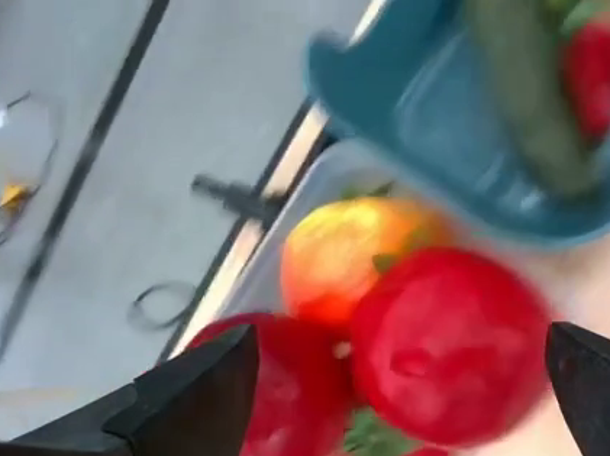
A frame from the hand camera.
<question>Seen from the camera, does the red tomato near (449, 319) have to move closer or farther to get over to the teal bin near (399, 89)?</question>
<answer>Farther.</answer>
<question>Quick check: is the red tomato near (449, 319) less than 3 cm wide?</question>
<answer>No.</answer>
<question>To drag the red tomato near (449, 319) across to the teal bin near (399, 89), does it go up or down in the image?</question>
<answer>Up.</answer>
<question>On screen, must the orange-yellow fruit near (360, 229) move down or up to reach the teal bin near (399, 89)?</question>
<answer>Up.</answer>
